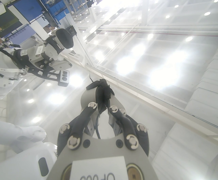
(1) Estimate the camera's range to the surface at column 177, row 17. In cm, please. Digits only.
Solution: 357
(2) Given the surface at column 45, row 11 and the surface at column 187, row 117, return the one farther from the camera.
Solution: surface at column 45, row 11
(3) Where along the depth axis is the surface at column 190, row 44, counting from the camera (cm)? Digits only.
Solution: 322
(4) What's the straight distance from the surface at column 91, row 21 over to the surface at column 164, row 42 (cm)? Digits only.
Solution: 511
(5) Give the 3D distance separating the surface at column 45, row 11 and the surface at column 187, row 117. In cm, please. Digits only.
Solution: 828
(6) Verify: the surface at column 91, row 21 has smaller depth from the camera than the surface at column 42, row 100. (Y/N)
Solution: N
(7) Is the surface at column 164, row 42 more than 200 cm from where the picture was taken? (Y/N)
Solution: Y
